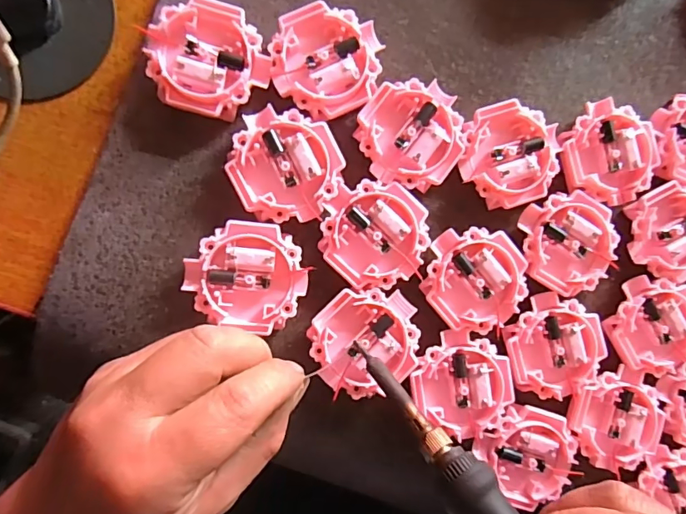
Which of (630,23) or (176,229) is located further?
(630,23)

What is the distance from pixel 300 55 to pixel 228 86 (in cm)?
3.9

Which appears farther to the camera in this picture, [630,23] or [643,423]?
[630,23]

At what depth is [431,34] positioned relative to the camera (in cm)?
25.7

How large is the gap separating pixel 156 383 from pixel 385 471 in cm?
13.5

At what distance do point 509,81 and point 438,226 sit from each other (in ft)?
0.293

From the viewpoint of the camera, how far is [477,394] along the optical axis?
233 mm

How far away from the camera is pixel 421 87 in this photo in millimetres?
241

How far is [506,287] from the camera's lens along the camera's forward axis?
23.9 centimetres

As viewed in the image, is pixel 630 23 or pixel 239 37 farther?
pixel 630 23

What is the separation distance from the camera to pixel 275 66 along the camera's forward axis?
0.780 ft

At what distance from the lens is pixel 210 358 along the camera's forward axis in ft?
0.591

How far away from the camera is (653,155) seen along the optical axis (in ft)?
0.814

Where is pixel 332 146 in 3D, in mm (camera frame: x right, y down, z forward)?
(-4, -53, 237)

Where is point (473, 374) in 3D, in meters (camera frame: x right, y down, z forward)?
(0.066, 0.060, 0.234)

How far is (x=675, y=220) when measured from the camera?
0.252 meters

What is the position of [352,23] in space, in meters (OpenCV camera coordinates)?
(0.006, -0.114, 0.240)

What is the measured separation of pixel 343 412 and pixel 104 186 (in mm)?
161

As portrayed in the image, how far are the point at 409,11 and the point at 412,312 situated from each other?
0.158m

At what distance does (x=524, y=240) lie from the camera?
24.4 centimetres

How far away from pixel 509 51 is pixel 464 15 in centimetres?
3.1
